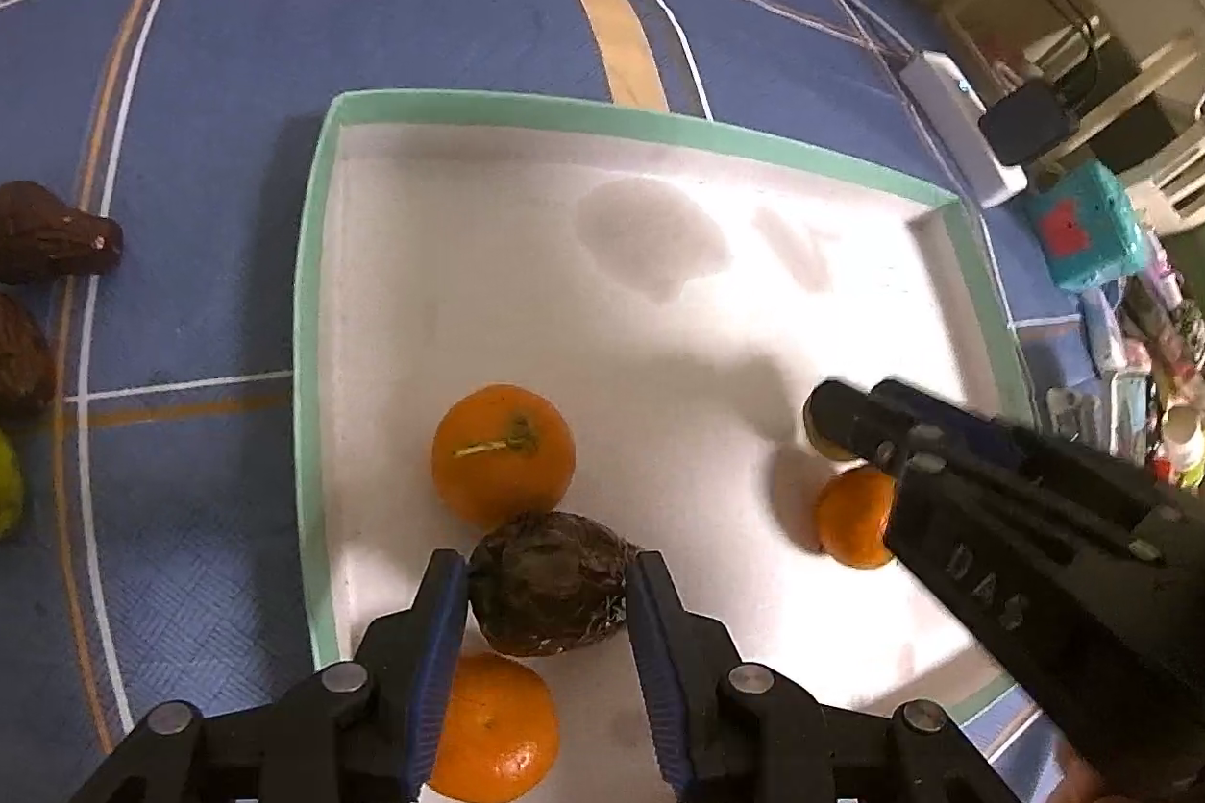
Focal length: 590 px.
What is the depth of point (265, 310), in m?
0.159
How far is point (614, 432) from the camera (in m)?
0.175
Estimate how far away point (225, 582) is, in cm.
13.7
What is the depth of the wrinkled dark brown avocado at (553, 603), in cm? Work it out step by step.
Actual span ≈ 3.2 cm
Endpoints: (553, 512), (553, 653)
Apparent span = 653 − 512 = 141 px
Depth = focal length × actual span / apparent span = 590 × 3.2 / 141 = 13.4 cm
